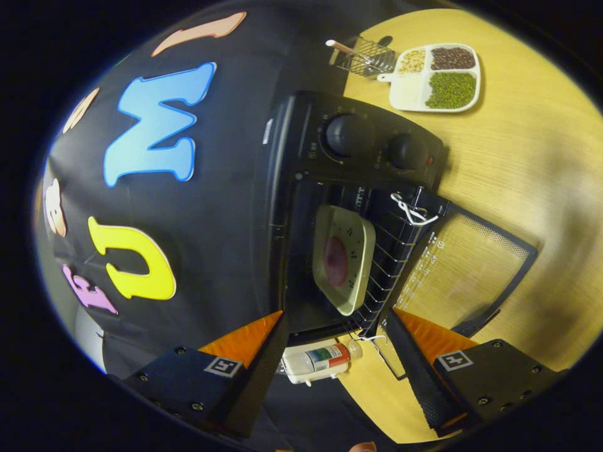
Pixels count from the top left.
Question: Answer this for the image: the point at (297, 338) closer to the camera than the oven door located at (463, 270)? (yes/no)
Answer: No

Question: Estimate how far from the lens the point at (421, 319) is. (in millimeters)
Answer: About 105 millimeters

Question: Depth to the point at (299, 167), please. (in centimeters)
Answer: About 14.1 centimeters

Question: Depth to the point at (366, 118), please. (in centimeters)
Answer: About 13.0 centimeters

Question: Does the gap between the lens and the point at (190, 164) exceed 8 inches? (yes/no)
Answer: Yes

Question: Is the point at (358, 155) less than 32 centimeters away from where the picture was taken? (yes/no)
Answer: Yes

